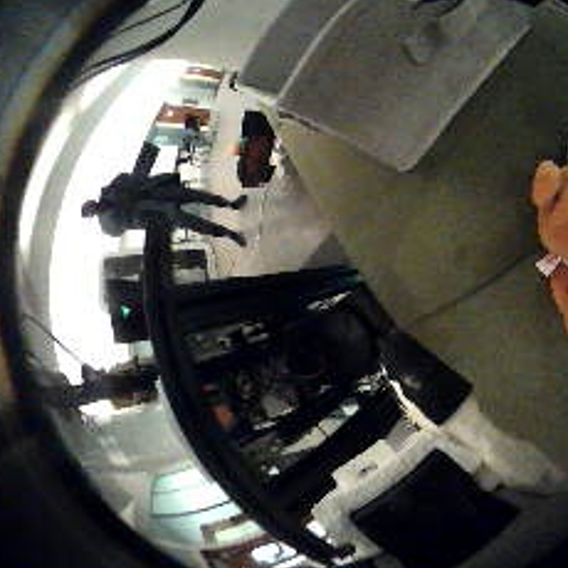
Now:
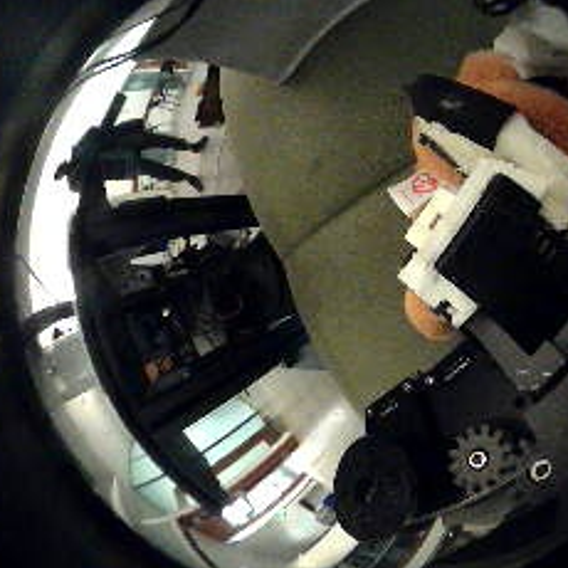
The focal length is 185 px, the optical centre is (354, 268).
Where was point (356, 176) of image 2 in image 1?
[494, 264]
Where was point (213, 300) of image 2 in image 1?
[288, 360]
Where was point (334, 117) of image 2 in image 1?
[469, 214]
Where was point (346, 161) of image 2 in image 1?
[485, 252]
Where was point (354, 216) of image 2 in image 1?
[492, 293]
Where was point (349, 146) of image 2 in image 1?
[486, 241]
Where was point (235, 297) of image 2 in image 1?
[312, 356]
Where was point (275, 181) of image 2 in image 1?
[405, 262]
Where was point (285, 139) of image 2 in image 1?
[414, 226]
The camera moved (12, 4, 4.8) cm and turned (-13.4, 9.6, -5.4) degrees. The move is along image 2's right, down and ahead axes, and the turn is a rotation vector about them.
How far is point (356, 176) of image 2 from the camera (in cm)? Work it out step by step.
Same point in image 1: (494, 264)
Lens distortion: too large to triangulate
Depth by eye ≈ 13.9 cm
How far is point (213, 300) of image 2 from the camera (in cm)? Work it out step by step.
Same point in image 1: (288, 360)
Lens distortion: too large to triangulate
Depth by eye ≈ 46.6 cm
